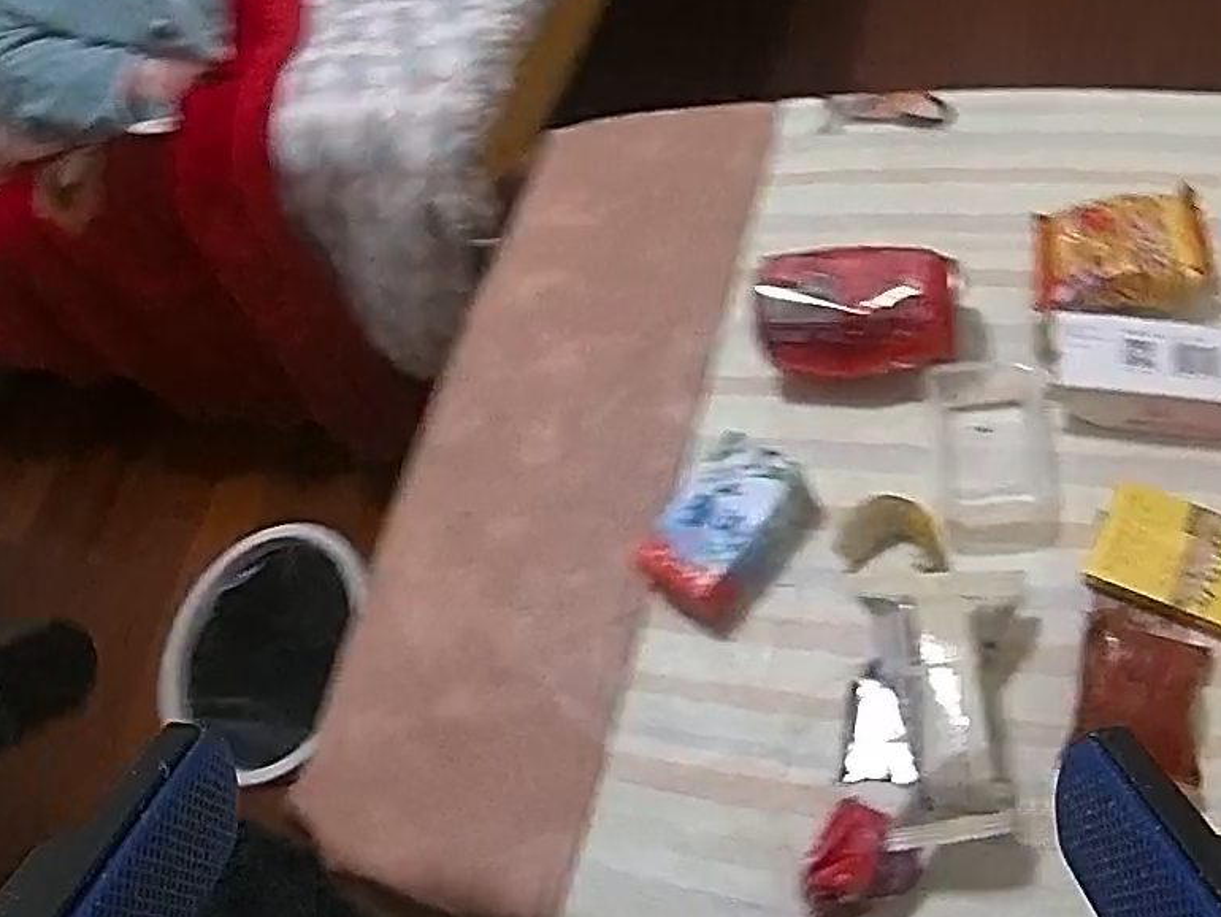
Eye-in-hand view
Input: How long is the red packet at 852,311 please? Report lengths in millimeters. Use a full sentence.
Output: The maximum extent of the red packet at 852,311 is roughly 108 mm.
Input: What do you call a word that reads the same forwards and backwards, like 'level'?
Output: A word that reads the same in both directions is called a palindrome.
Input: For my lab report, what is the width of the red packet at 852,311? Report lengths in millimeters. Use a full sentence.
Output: The red packet at 852,311 is roughly 75 mm across.
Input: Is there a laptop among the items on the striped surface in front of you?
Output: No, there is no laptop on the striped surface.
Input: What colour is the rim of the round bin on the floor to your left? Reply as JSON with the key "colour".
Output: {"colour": "white"}
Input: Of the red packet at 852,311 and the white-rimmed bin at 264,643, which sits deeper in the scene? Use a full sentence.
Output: Of the red packet at 852,311 and the white-rimmed bin at 264,643, the one farther from the camera is the white-rimmed bin.
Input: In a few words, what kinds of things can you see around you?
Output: Snack packages, a striped cloth, a bin, bedding
